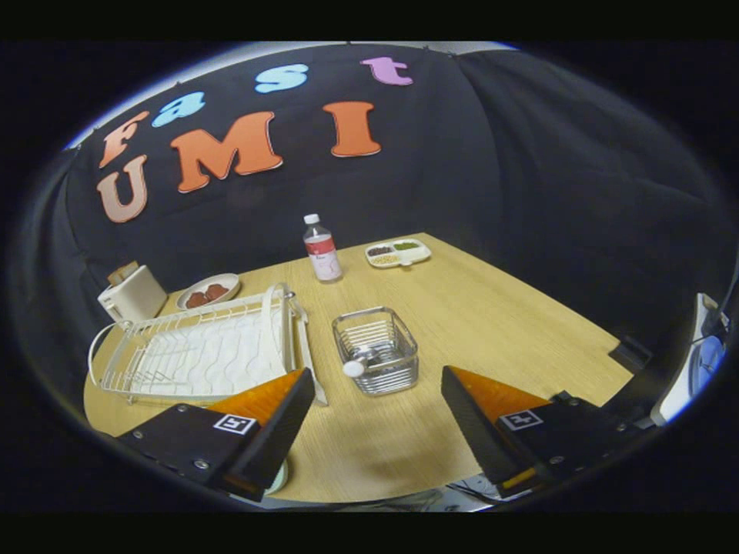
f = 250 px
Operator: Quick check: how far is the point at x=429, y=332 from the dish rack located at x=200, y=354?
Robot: The 3D distance between the point at x=429, y=332 and the dish rack located at x=200, y=354 comes to 41.8 centimeters.
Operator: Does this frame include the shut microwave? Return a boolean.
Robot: false
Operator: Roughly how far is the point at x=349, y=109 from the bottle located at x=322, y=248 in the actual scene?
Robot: distance from the point at x=349, y=109 to the bottle located at x=322, y=248 is roughly 50.6 centimeters
